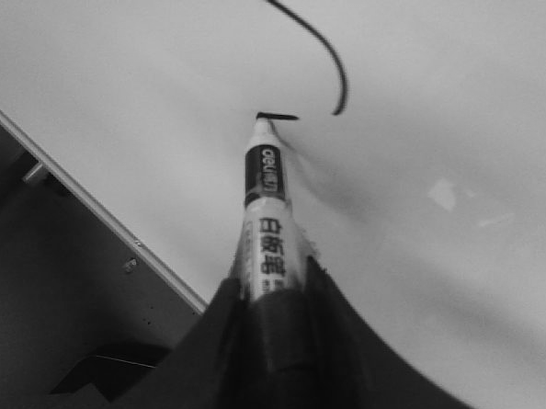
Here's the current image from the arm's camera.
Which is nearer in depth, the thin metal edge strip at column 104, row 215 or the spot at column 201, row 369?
the spot at column 201, row 369
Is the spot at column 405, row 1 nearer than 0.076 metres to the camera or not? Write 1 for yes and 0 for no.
0
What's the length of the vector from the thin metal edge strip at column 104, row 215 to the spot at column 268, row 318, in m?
around 0.257 metres
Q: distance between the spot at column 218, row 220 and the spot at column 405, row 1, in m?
around 0.150 metres
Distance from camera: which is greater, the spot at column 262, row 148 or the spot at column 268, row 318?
the spot at column 262, row 148
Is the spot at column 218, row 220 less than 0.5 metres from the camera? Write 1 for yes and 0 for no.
1
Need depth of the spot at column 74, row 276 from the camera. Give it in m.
around 1.086 metres
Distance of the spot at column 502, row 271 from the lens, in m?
around 0.150 metres
